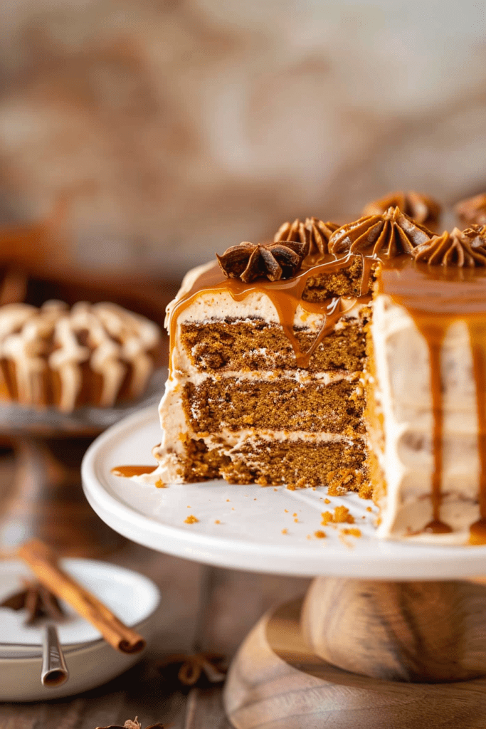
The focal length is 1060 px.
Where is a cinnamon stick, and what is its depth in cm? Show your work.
Location: (79, 598)
Endpoints: (22, 545), (137, 651)
Span in pixels = sqrt((137 - 22)^2 + (651 - 545)^2) = 156 px
Real span: about 8.0 cm
Distance from the camera = focal length * real span / span in pixels = 1060 * 8.0 / 156 = 54.4 cm
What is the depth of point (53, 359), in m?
0.652
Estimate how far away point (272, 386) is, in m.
0.500
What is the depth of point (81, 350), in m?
0.660
